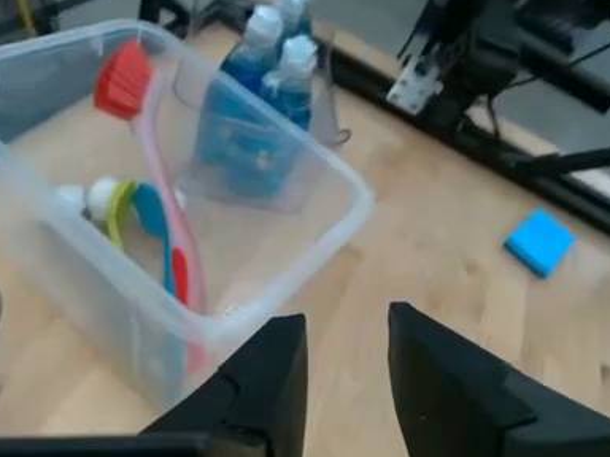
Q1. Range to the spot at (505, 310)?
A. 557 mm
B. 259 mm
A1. A. 557 mm

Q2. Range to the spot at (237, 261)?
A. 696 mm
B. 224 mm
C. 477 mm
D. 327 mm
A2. C. 477 mm

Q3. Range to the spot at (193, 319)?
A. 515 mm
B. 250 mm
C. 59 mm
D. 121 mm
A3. B. 250 mm

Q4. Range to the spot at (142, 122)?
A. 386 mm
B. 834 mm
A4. A. 386 mm

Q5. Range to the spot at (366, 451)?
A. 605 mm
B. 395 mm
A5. B. 395 mm

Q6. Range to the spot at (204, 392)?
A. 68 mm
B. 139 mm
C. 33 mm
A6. A. 68 mm

